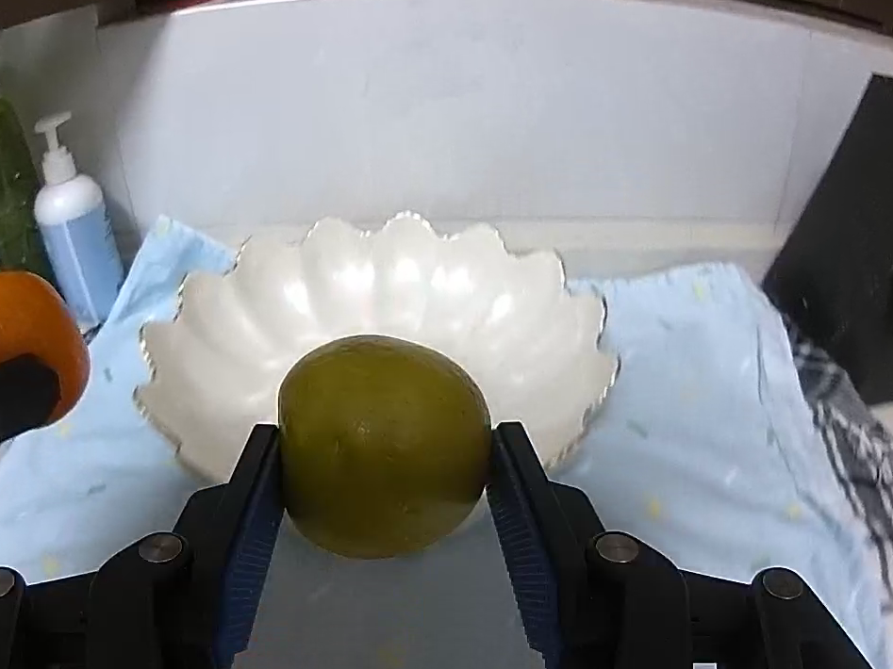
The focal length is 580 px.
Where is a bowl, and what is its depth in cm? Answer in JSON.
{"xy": [501, 314], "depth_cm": 40.7}
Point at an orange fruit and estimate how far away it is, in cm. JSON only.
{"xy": [8, 314], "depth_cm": 12.5}
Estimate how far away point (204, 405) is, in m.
0.343
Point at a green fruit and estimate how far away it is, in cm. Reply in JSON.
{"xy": [386, 429], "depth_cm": 10.3}
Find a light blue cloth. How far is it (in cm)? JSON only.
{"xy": [700, 454], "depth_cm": 31.3}
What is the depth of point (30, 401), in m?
0.119
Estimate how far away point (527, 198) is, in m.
0.462
